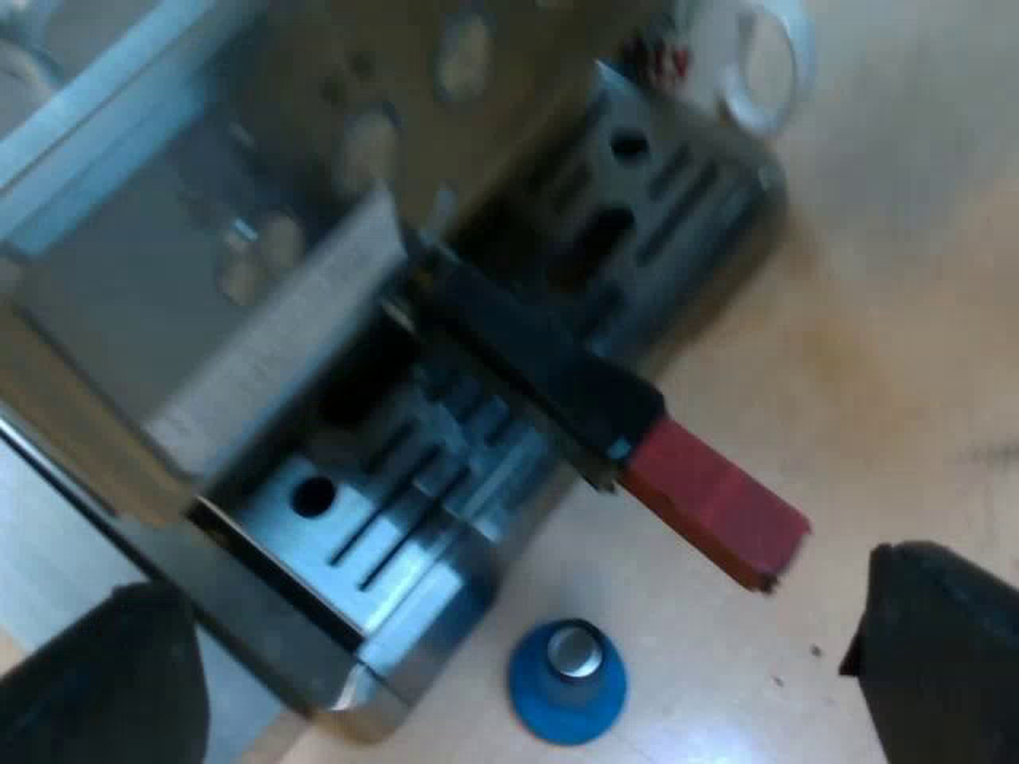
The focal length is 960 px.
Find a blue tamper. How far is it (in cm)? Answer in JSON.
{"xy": [567, 685], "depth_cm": 35.9}
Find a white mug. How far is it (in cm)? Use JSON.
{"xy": [761, 64], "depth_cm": 52.0}
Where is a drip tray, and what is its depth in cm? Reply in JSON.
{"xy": [398, 510], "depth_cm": 38.9}
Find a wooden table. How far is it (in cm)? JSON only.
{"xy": [892, 319], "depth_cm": 48.8}
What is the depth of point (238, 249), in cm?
17.6
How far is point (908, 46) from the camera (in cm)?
55.9
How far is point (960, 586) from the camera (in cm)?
10.0
